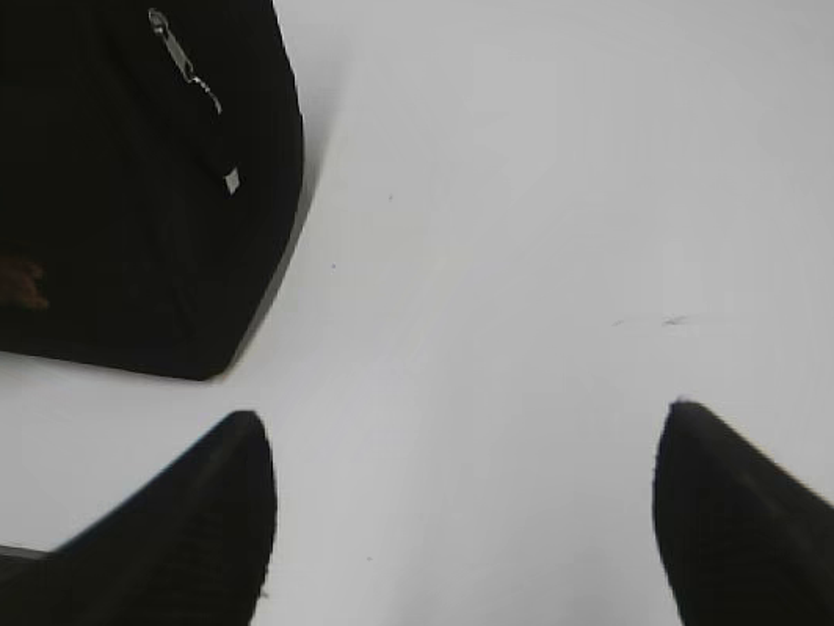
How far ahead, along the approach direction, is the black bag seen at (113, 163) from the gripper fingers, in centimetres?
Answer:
roughly 18.9 centimetres
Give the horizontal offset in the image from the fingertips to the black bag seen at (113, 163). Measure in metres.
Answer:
left: 0.129 metres
